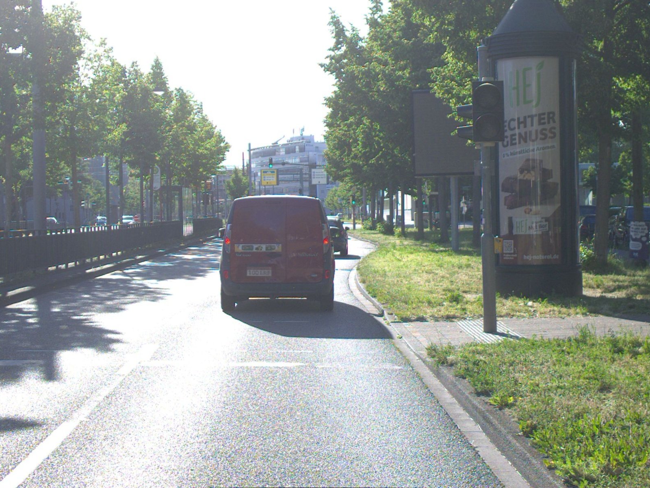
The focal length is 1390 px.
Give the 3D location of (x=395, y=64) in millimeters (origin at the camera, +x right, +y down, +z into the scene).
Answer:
(2598, -6558, 51393)

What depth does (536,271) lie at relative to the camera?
75.6ft

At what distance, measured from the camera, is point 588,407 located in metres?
10.1

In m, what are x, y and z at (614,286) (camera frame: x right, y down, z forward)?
(5.39, 0.78, 26.05)

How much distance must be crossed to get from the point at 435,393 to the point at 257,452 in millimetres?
3520

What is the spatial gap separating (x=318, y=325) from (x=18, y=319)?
15.1ft

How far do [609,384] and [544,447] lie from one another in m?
2.60

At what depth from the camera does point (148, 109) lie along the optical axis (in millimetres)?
48314

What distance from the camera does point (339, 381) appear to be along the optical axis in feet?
43.3

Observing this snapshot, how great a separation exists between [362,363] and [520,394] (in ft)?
13.1

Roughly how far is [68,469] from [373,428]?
268 cm

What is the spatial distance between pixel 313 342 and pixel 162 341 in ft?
6.06

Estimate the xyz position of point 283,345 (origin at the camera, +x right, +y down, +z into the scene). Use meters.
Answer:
(-0.50, 1.21, 16.76)

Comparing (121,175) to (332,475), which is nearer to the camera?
(332,475)

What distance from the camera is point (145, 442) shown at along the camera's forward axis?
31.7ft

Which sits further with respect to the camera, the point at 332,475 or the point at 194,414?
the point at 194,414

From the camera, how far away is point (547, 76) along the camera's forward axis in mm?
22926

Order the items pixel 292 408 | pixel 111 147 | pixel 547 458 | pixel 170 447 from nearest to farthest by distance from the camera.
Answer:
pixel 547 458, pixel 170 447, pixel 292 408, pixel 111 147

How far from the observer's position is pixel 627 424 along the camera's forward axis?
9.25m

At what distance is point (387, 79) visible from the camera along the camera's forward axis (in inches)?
1993

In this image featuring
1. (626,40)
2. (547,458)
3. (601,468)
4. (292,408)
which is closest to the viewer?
(601,468)

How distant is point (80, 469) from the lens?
8707 mm

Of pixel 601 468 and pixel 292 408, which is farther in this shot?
pixel 292 408
